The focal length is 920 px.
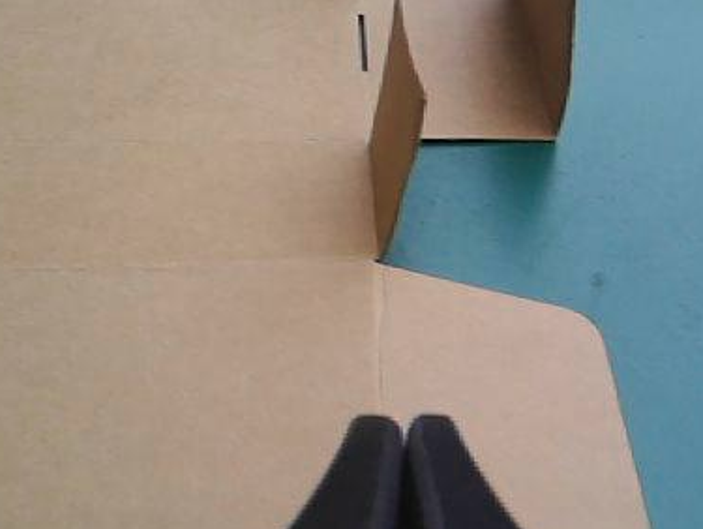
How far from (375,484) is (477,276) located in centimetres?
33.8

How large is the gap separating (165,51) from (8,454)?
27.0 centimetres

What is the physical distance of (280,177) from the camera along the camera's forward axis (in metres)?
0.476

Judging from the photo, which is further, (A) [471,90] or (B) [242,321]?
(A) [471,90]

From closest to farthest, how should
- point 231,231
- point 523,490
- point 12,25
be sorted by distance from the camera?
point 523,490, point 231,231, point 12,25

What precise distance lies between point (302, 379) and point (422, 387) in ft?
0.166

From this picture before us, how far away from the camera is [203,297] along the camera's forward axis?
1.383 ft

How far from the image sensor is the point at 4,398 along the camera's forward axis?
0.384m

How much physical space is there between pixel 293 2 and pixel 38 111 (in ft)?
0.571

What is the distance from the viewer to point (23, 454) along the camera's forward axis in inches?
14.46

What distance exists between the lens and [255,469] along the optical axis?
14.30 inches

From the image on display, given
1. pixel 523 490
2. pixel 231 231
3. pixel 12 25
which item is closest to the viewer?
pixel 523 490

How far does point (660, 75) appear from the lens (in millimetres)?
543

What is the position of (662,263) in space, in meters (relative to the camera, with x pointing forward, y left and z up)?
(0.440, -0.149, 0.000)

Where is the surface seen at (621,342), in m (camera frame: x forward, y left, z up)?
(0.407, -0.120, -0.034)

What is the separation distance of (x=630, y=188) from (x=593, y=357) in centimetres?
11.7

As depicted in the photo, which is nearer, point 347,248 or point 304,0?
point 347,248

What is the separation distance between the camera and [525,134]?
1.649 ft

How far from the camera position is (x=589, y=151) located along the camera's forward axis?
1.626 ft

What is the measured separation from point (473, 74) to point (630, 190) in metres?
0.123

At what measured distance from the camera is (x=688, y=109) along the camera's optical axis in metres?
0.521

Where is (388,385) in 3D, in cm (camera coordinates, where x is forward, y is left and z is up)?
(39.0, -1.6, -5.1)
